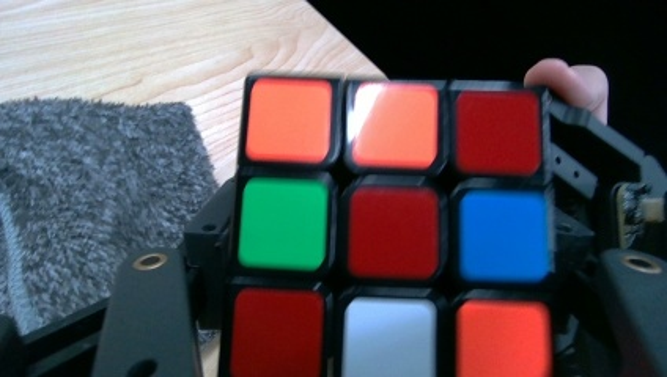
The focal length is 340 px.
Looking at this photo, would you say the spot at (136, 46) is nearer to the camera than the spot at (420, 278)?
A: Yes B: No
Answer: B
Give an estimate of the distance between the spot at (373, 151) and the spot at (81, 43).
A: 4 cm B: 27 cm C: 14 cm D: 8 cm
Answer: B
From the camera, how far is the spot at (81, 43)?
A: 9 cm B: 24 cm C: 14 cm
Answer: B
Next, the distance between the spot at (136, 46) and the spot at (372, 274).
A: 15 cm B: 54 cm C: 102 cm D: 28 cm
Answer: D
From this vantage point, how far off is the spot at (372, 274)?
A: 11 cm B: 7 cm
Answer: B
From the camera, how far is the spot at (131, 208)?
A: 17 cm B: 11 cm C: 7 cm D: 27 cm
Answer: A
